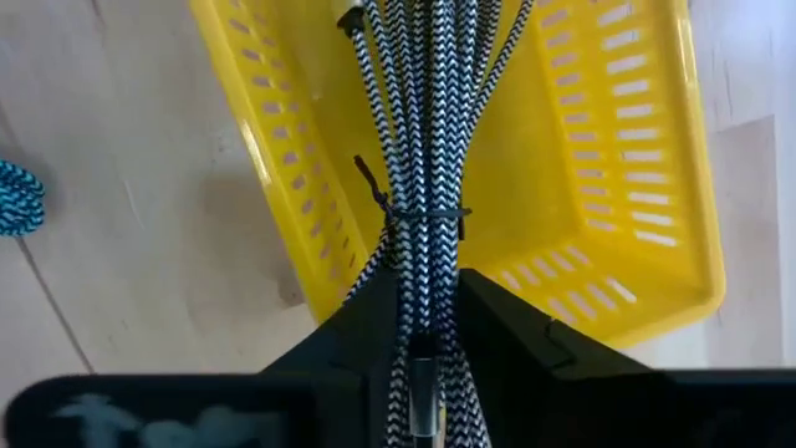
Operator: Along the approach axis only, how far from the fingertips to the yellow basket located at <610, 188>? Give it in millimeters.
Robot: 51 millimeters
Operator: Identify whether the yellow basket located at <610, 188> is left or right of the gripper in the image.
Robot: right
